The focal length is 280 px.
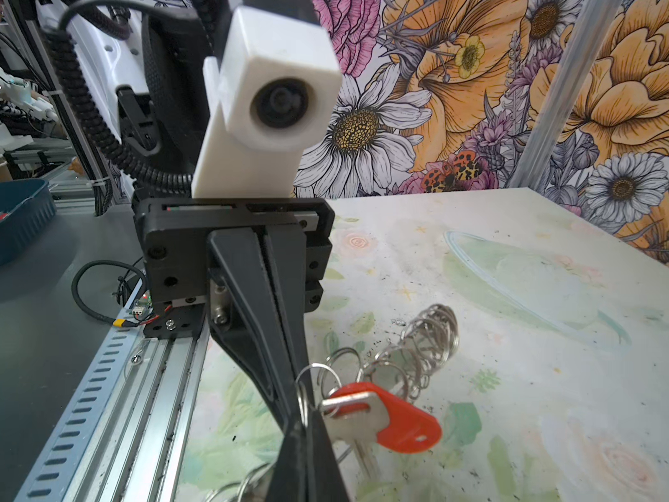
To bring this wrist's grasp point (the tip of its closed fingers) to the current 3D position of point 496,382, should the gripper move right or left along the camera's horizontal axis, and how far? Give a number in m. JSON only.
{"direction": "right", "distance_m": 0.183}

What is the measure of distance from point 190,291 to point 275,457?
18.4 cm

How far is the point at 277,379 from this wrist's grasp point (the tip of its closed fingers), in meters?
0.017

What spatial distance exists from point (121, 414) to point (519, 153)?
0.919m

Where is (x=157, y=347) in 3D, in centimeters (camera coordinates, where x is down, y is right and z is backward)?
(11.1, -21.9, -31.9)

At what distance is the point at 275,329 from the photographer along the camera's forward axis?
10.9 cm

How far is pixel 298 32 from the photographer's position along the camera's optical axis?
0.283 feet

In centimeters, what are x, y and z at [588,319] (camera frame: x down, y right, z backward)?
(8.4, 32.9, -40.2)

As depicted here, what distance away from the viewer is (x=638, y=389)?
323 millimetres

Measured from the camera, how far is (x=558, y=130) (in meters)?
0.716

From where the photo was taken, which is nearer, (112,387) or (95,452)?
(95,452)

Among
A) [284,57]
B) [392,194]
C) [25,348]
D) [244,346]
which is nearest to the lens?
[284,57]

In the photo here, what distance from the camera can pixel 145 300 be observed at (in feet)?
1.208

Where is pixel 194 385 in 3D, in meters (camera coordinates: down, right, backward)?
(0.137, -0.154, -0.286)

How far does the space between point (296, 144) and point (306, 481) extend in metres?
0.100

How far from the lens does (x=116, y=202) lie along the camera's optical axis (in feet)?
1.990

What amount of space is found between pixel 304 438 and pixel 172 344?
13.02 inches

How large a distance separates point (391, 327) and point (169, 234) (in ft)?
1.007

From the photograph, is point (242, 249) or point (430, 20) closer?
point (242, 249)

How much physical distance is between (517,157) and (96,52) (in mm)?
852

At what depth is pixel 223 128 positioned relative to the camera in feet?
0.359

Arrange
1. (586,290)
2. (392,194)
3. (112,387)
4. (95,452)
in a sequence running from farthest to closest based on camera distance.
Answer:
1. (392,194)
2. (586,290)
3. (112,387)
4. (95,452)

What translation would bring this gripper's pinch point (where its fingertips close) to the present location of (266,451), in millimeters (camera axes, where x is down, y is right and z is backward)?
(115, -50, -150)

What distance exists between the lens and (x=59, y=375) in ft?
0.919

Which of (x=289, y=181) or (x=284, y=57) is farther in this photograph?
(x=289, y=181)

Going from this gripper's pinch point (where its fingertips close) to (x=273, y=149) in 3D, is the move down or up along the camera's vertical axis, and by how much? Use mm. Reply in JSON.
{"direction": "up", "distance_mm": 91}

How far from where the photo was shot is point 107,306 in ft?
1.193
